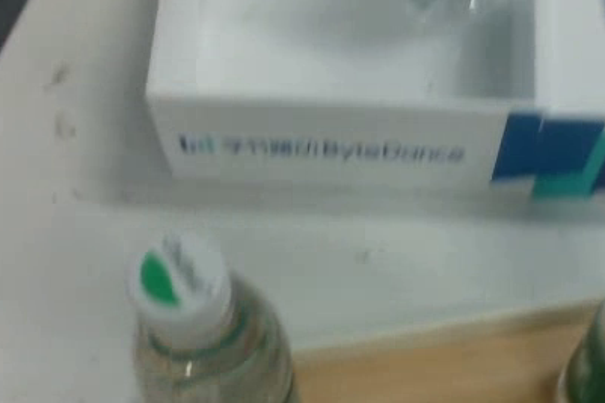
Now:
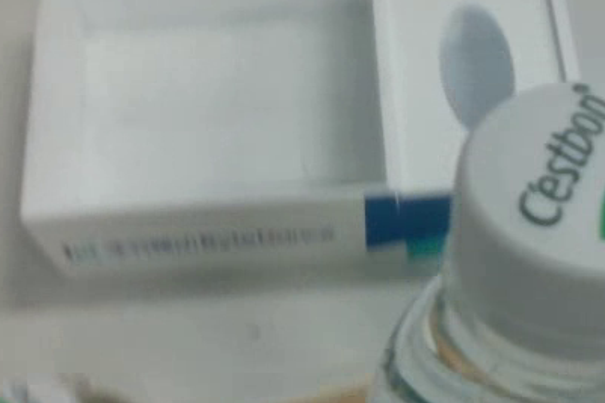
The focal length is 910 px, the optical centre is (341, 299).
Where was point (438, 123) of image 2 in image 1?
[595, 44]
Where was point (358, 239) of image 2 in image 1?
[487, 166]
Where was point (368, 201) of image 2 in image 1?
[512, 119]
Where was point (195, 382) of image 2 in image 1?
[298, 299]
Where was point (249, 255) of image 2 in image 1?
[368, 172]
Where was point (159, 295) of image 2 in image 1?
[266, 205]
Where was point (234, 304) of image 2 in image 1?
[345, 223]
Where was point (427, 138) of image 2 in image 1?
[582, 59]
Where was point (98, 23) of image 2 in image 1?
out of view
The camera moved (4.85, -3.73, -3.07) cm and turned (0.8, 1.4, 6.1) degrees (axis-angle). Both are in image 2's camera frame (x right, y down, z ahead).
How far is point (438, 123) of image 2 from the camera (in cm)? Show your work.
In image 1: (595, 44)
Lens distortion: small
Corrected for the turn = (595, 44) rotated by (-0.8, -1.4, -6.1) degrees = (543, 35)
Parallax in x = 543 − 438 = 105 px
Pixels from centre = 543 − 341 = 202 px
Depth = (focal length × move right − pixels from centre × move ahead) ÷ parallax = (910 × 4.85 − 202 × (-3.07)) ÷ 105 = (4413.5 − (-620.14)) ÷ 105 = 5033.64 ÷ 105 = 47.9 cm
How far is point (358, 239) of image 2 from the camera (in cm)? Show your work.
In image 1: (487, 166)
Lens distortion: small
Corrected for the turn = (487, 166) rotated by (-0.8, -1.4, -6.1) degrees = (450, 166)
Parallax in x = 450 − 358 = 92 px
Pixels from centre = 450 − 341 = 109 px
Depth = (focal length × move right − pixels from centre × move ahead) ÷ parallax = (910 × 4.85 − 109 × (-3.07)) ÷ 92 = (4413.5 − (-334.63)) ÷ 92 = 4748.13 ÷ 92 = 51.6 cm
